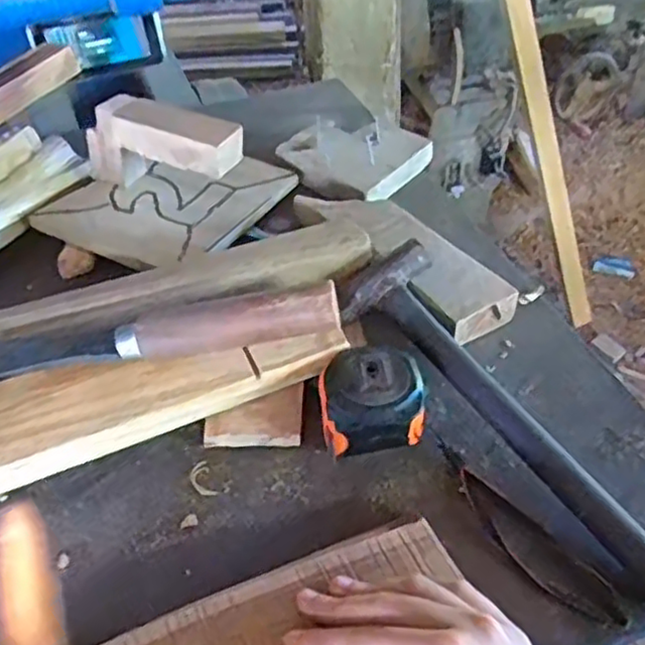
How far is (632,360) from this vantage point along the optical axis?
4.884 ft

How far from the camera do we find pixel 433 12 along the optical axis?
140.4cm

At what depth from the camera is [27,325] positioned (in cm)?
44.2

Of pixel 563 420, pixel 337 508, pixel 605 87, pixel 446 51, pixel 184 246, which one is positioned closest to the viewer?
pixel 337 508

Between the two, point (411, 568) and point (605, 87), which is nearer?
point (411, 568)

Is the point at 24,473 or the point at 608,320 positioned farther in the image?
the point at 608,320

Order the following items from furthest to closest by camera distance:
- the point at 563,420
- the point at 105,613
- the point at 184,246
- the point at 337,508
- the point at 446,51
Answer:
the point at 446,51
the point at 184,246
the point at 563,420
the point at 337,508
the point at 105,613

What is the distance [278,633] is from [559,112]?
74.75 inches

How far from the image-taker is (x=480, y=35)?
1.40 metres

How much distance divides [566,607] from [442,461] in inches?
3.97

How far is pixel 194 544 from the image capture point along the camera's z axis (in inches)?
14.84

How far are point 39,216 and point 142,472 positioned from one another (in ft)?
0.84

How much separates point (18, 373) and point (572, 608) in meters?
0.34

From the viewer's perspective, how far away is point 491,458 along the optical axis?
40.9cm

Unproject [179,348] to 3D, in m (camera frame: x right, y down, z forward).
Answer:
(-0.083, 0.015, 0.395)

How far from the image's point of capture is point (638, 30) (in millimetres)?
2031

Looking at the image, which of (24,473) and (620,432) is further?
(620,432)

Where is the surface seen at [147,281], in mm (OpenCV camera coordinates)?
(-124, -29, 477)

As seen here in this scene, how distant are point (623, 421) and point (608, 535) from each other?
0.319ft

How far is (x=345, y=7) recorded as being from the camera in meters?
1.21

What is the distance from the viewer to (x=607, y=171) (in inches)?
74.85

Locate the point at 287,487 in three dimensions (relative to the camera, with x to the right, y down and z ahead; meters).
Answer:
(-0.021, 0.098, 0.402)

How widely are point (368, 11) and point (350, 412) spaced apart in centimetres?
102.9
